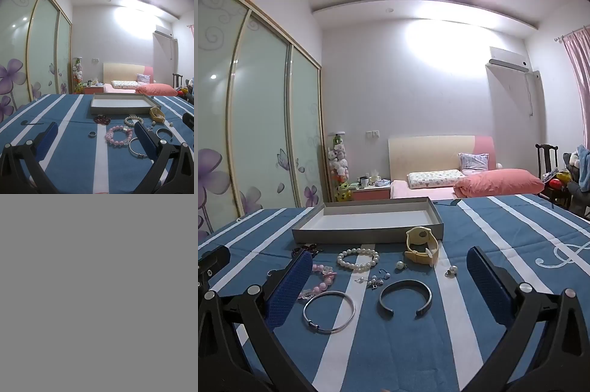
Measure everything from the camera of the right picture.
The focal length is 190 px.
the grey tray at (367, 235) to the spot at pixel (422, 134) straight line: 2.2 m
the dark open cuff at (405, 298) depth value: 0.2 m
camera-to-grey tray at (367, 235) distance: 0.4 m
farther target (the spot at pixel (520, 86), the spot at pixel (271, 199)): The spot at pixel (520, 86)
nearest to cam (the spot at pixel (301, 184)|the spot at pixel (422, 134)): The spot at pixel (301, 184)
